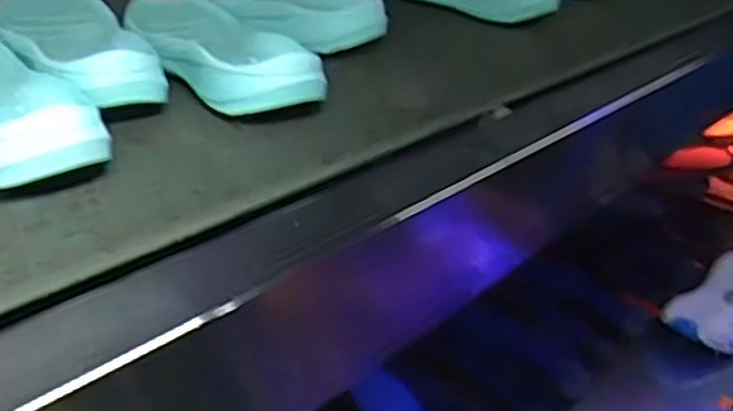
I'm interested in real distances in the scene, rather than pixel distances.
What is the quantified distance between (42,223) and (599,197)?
49.19 inches

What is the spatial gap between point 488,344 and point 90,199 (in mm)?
797

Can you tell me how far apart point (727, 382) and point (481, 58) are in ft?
1.915

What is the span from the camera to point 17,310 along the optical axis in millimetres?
291

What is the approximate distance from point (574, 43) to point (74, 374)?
0.543 m

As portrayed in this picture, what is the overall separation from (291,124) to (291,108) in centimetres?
2.3

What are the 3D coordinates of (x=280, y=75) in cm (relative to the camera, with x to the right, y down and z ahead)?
(-5.2, -7.9, 46.5)

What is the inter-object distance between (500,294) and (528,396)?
24.5cm

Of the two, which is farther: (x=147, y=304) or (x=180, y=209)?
(x=180, y=209)

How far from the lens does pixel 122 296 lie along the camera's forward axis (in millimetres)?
304

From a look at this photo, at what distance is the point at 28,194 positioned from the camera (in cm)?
36.9

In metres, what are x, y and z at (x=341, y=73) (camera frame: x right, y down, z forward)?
(-0.019, -0.096, 0.568)

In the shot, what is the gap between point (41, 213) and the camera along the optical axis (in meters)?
0.353

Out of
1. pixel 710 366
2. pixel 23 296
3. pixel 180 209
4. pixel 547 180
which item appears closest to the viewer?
pixel 23 296

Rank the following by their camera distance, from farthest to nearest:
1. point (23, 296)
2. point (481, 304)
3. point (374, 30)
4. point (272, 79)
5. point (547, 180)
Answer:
point (547, 180), point (481, 304), point (374, 30), point (272, 79), point (23, 296)

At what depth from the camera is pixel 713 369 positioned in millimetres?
1034

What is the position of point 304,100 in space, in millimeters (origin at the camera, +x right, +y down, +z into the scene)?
(-39, -66, 482)

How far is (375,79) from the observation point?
0.565 metres

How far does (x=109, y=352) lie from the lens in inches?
10.66

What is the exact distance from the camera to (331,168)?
0.428 meters

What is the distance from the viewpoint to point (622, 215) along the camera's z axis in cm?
145.3

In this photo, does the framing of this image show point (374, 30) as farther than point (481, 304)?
No

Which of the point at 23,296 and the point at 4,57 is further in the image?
the point at 4,57
